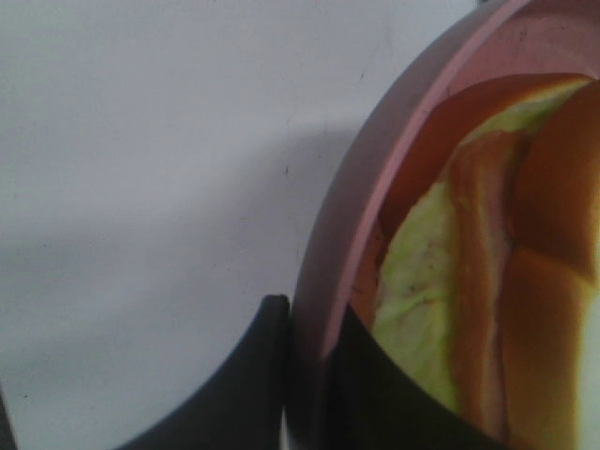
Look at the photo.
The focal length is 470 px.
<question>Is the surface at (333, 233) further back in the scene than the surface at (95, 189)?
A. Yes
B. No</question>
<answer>B. No</answer>
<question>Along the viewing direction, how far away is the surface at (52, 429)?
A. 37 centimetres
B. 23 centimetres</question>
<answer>B. 23 centimetres</answer>
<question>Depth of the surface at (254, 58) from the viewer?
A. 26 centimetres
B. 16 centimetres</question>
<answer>A. 26 centimetres</answer>
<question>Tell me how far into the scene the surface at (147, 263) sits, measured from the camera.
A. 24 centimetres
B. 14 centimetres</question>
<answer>A. 24 centimetres</answer>
